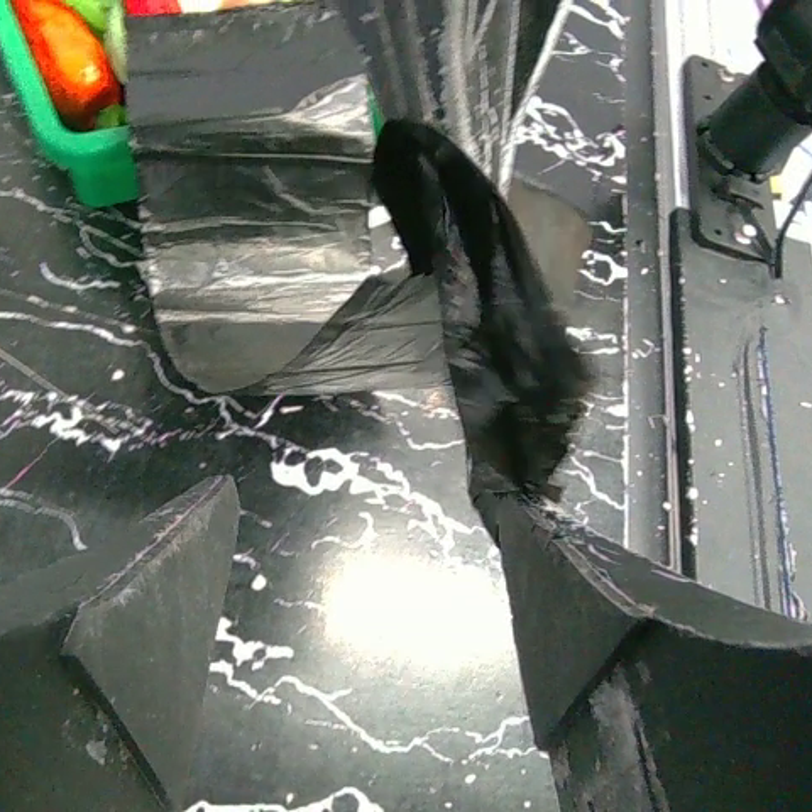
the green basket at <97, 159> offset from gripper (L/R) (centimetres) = 13.1 left
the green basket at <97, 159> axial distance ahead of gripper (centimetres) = 21.1
